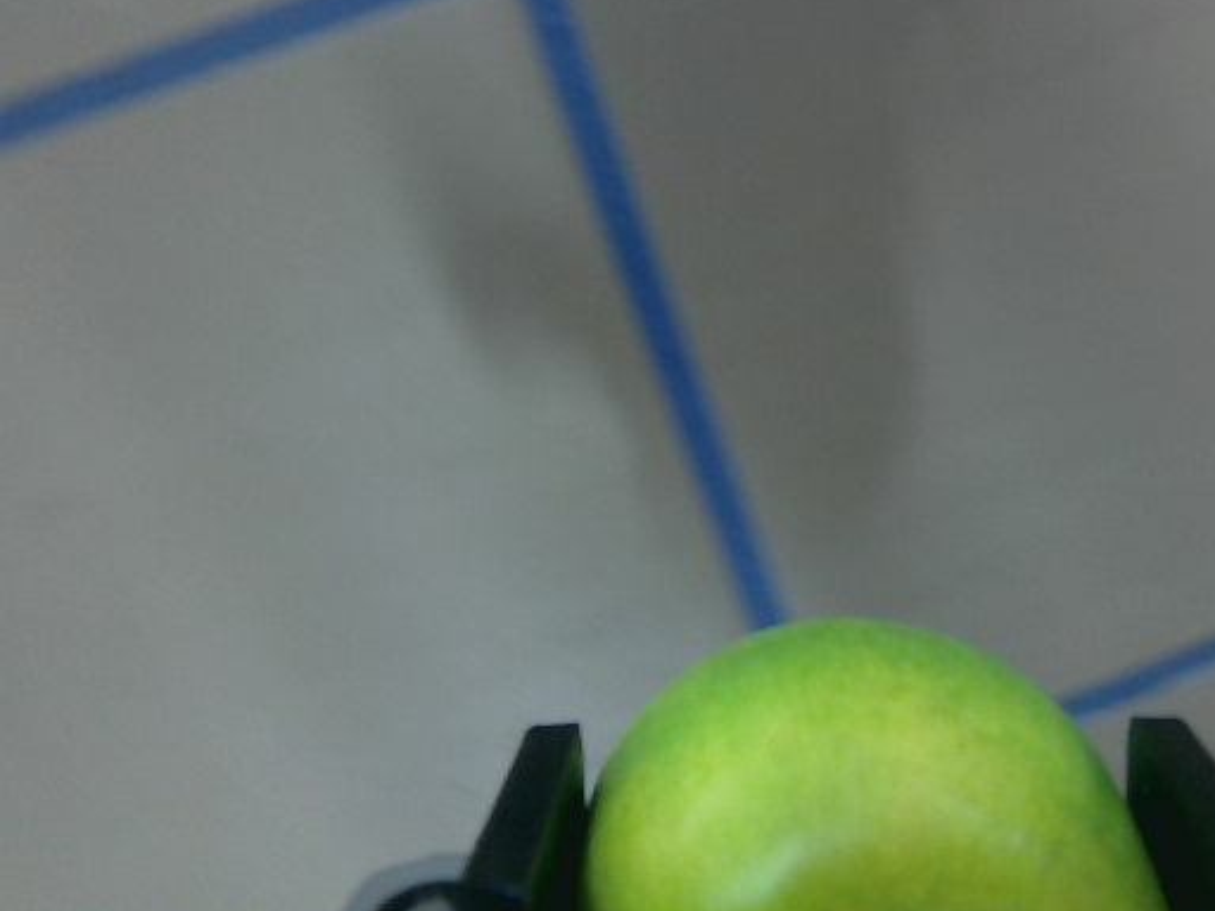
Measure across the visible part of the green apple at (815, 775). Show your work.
True size ≈ 6.9 cm
Edge pixels: (601, 775), (1107, 775)
Size in pixels = 1107 - 601 = 506 px
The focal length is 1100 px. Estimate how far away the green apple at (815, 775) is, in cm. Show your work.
Depth = focal length × true size / size in pixels = 1100 × 6.9 / 506 = 15.0 cm
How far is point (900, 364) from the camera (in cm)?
27.9
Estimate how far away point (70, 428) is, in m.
0.25
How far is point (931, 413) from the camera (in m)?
0.28
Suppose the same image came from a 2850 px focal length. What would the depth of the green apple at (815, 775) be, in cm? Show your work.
Depth = focal length × true size / size in pixels = 2850 × 6.9 / 506 = 38.9 cm
